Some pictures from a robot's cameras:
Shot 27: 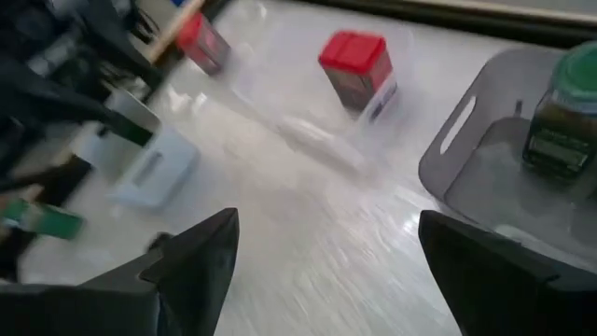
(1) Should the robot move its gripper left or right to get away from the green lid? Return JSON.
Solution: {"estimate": "left"}
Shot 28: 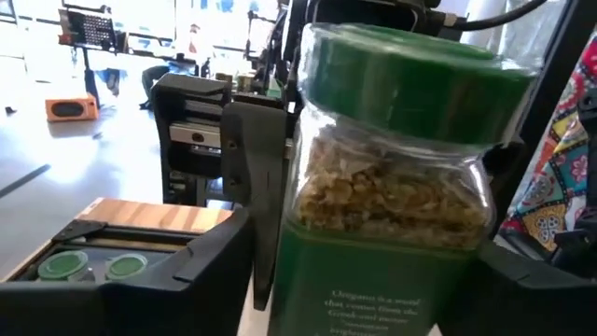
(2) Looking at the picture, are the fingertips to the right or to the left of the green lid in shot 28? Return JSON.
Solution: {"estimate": "right"}
